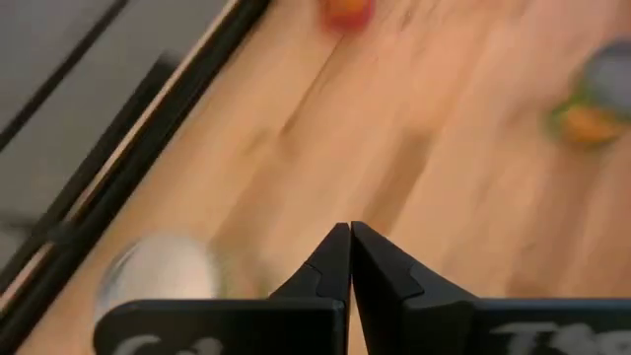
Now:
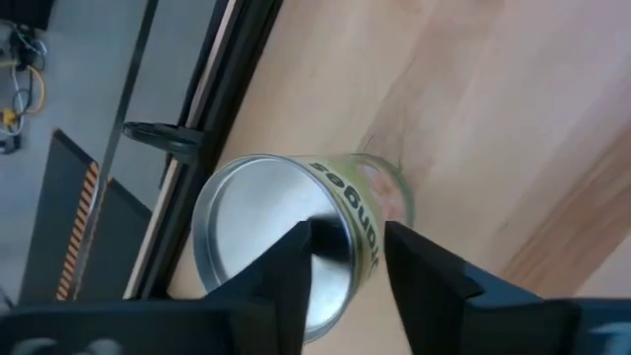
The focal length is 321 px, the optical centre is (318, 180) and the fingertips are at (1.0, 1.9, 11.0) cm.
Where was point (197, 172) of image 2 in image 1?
[70, 257]
